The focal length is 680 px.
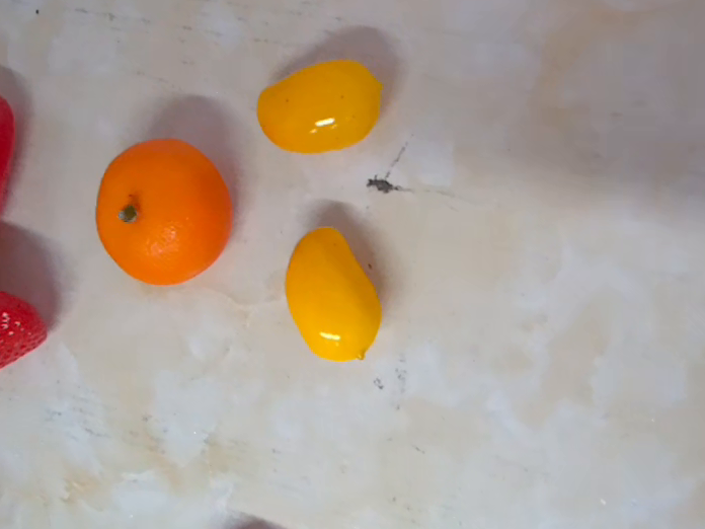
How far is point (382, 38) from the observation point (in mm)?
221

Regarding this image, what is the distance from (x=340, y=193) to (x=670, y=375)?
0.372ft

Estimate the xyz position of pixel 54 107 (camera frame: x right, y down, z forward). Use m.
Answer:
(-0.108, -0.053, 0.251)

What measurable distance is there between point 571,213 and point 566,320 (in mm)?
30

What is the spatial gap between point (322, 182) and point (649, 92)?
0.104 m

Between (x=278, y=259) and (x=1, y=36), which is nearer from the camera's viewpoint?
(x=278, y=259)

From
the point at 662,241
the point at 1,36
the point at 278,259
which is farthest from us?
the point at 1,36

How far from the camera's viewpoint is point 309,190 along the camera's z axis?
0.741 ft

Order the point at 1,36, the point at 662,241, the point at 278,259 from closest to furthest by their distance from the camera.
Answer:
the point at 662,241, the point at 278,259, the point at 1,36

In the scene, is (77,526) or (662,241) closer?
(662,241)

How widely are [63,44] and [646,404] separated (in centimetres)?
22.8

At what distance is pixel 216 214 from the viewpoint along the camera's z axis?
21.6cm

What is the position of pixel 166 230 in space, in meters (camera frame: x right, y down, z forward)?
(-0.056, -0.010, 0.207)

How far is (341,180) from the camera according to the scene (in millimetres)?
223

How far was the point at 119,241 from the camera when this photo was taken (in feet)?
0.697

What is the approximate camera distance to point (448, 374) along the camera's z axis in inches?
8.38

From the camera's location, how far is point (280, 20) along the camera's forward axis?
23.0 centimetres

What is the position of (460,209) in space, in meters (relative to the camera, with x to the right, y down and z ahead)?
(0.034, -0.016, 0.213)

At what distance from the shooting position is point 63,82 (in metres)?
0.250

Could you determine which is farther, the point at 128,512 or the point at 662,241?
the point at 128,512

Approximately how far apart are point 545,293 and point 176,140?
0.125 m

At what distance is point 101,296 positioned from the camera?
0.801 ft
